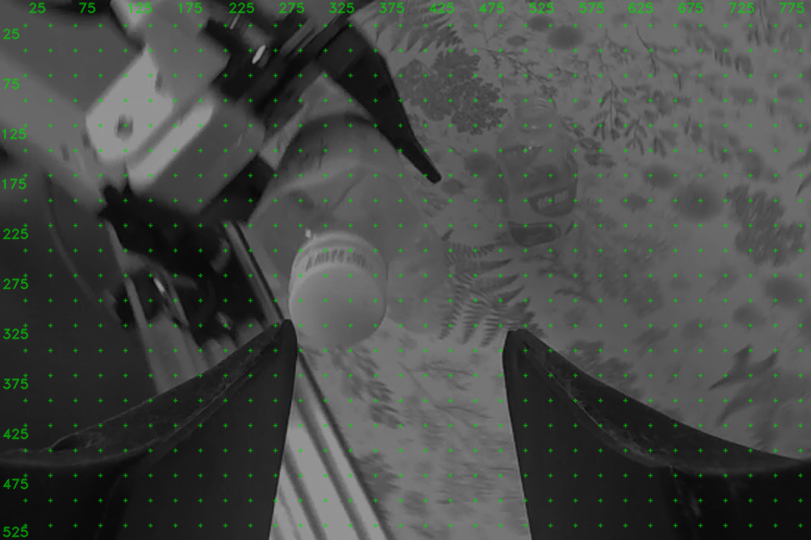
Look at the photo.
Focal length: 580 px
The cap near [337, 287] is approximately 3 cm in width.
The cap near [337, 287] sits 17 cm from the camera.
